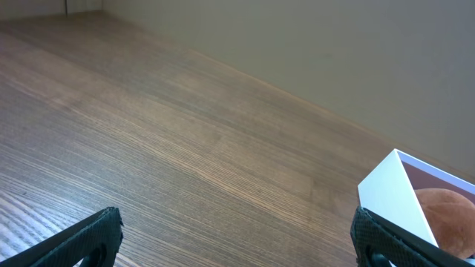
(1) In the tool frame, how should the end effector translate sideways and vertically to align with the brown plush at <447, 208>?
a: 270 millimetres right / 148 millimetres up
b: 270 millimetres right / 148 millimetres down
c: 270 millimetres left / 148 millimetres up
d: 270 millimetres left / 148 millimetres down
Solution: b
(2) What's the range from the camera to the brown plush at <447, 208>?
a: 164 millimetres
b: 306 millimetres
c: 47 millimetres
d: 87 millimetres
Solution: b
